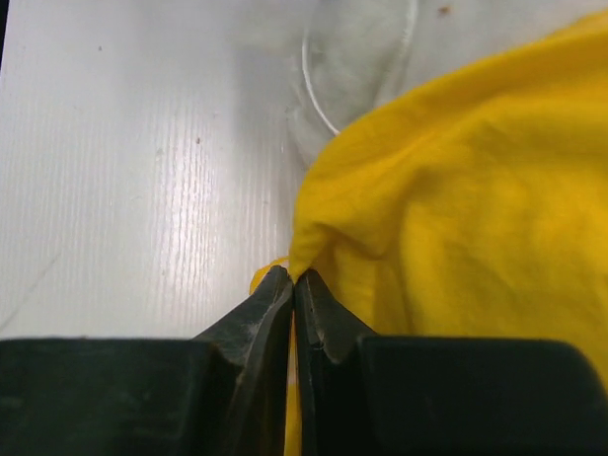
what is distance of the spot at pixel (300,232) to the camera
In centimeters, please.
From where the picture was taken, the spot at pixel (300,232) is about 12.4 centimeters away.
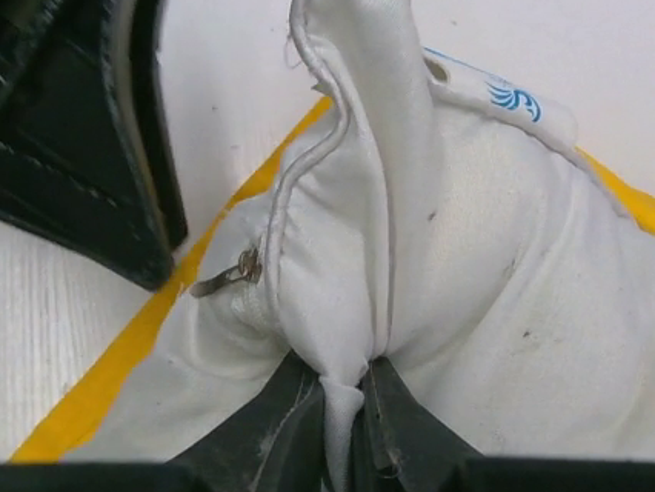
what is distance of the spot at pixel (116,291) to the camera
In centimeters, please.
From where the picture was taken, the spot at pixel (116,291) is about 35.1 centimeters away.
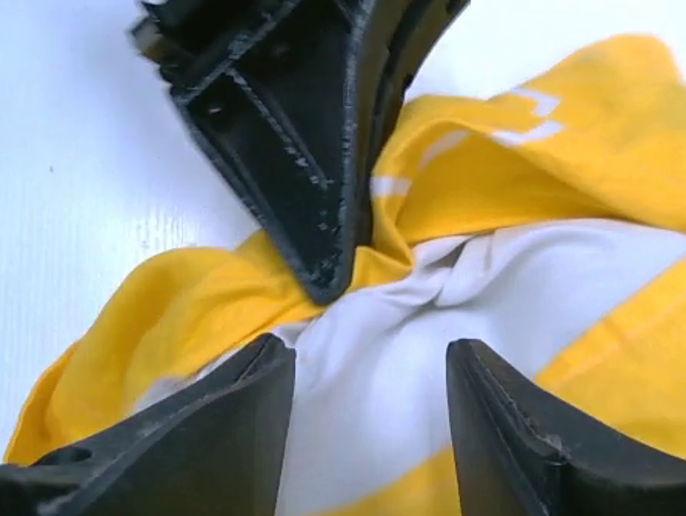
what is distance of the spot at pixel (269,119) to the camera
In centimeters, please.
From where the picture was taken, the spot at pixel (269,119) is about 19.6 centimeters away.
